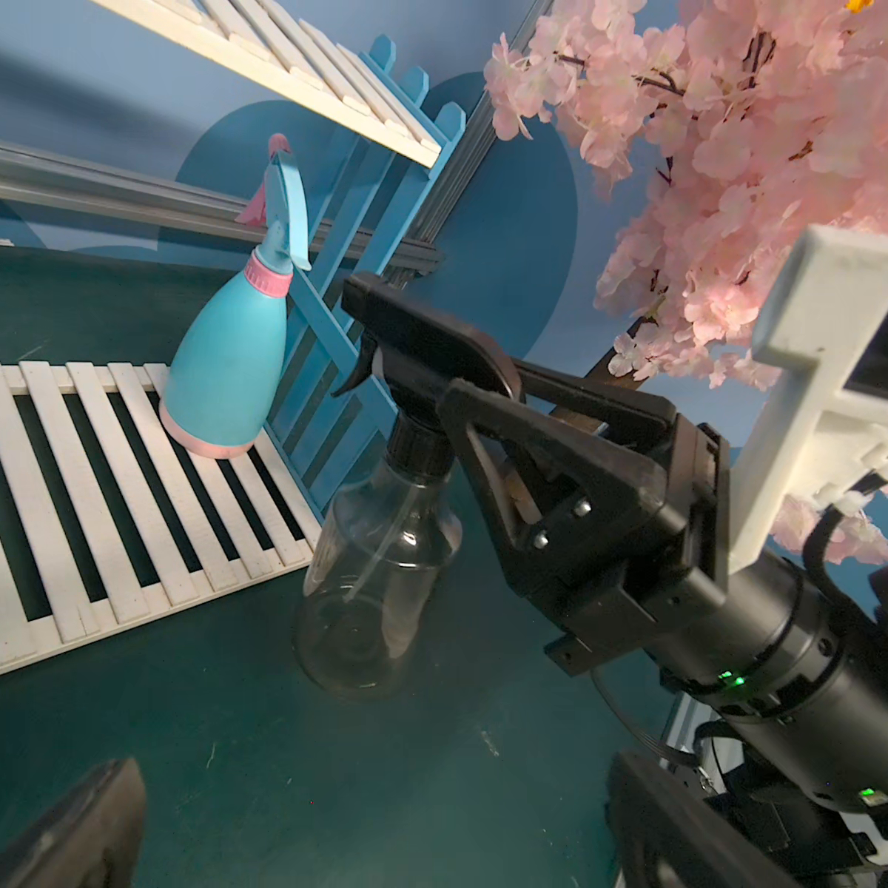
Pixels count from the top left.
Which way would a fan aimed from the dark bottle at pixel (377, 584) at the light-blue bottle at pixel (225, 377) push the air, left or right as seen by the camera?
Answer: left
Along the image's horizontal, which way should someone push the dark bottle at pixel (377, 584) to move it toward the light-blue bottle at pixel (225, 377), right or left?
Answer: left
